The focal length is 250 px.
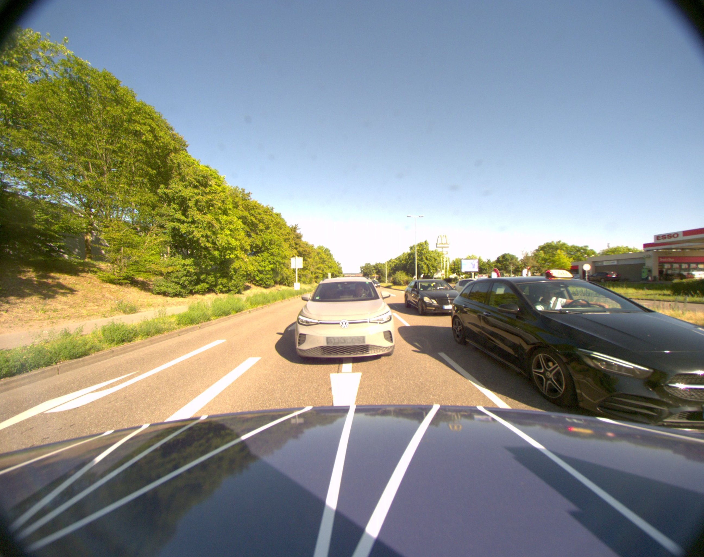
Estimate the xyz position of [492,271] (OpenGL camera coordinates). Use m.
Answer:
(36.09, 2.50, -64.06)

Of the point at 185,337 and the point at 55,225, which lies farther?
the point at 55,225

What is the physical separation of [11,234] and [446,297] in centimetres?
1728

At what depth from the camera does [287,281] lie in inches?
1549

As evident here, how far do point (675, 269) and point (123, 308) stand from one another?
6169 cm

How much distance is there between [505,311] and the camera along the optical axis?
4348 mm

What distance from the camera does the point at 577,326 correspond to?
3125mm

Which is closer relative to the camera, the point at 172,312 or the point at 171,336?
the point at 171,336

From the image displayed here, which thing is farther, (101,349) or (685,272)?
(685,272)

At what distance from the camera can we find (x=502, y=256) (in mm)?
64372

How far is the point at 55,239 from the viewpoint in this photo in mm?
10163

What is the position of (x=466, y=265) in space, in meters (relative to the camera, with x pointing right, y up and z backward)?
(24.15, 3.34, -52.90)

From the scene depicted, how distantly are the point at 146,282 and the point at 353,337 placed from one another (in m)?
14.3

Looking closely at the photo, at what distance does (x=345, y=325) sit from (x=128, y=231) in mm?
17035

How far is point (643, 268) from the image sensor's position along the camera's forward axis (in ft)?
113

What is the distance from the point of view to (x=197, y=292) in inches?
688

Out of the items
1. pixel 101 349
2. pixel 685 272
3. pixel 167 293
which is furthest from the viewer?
pixel 685 272

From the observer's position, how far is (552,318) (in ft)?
14.3

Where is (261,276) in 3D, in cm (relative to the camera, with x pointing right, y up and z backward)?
(-1062, 55, -2863)

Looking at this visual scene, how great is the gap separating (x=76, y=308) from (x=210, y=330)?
5720mm

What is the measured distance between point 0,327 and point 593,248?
90.1 m

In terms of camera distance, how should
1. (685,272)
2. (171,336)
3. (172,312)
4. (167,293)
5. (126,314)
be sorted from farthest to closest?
(685,272)
(167,293)
(172,312)
(126,314)
(171,336)

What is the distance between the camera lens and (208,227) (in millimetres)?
14845
